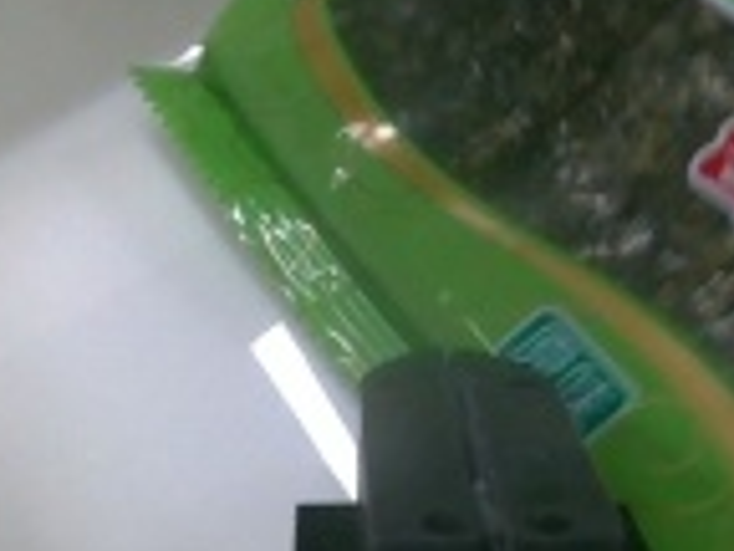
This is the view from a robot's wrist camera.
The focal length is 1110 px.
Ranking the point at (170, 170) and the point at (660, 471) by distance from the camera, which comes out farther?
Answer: point at (170, 170)
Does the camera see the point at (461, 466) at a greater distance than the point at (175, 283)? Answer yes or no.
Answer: no
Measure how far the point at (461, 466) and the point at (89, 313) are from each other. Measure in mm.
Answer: 73
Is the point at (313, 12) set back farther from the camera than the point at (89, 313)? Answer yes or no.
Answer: no
